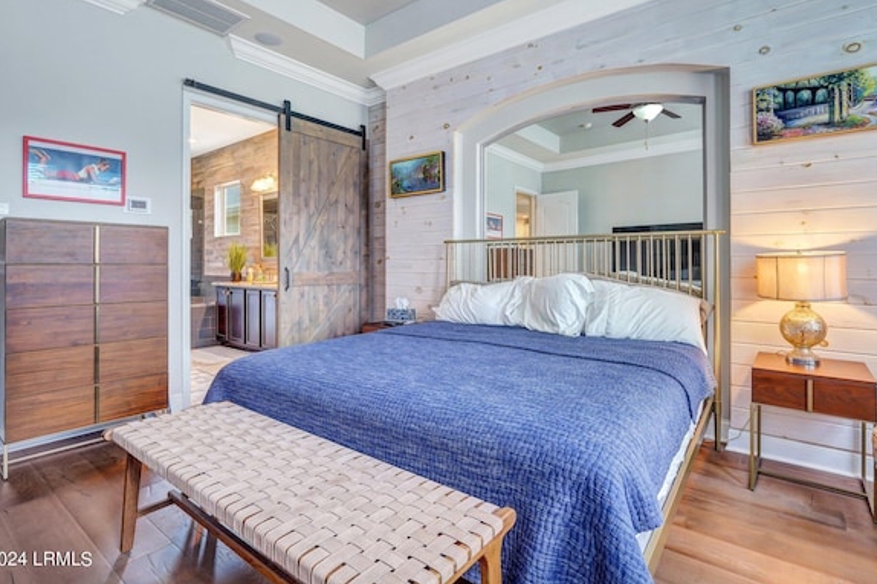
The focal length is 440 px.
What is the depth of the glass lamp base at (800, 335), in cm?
219.8
